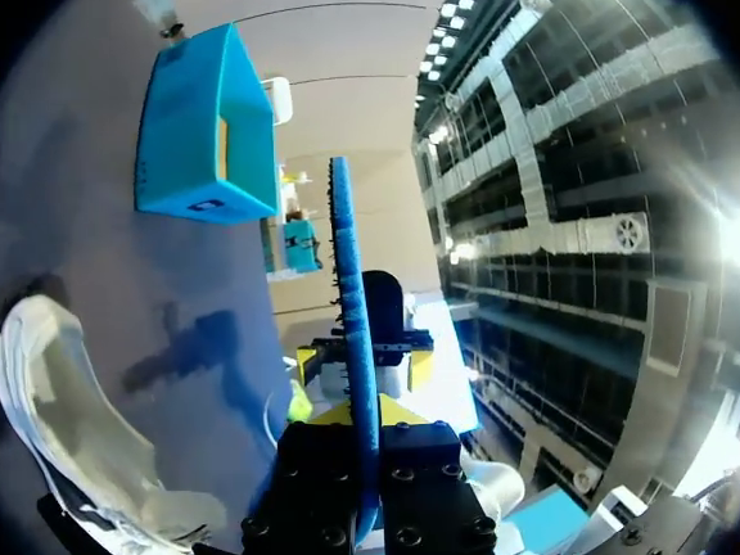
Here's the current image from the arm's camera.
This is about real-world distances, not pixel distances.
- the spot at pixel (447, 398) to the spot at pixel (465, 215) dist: 18 ft.
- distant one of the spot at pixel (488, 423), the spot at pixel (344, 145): The spot at pixel (488, 423).
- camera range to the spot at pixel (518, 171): 14 ft.
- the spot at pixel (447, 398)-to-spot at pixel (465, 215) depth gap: 15 ft.
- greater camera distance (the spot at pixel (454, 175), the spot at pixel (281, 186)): The spot at pixel (454, 175).
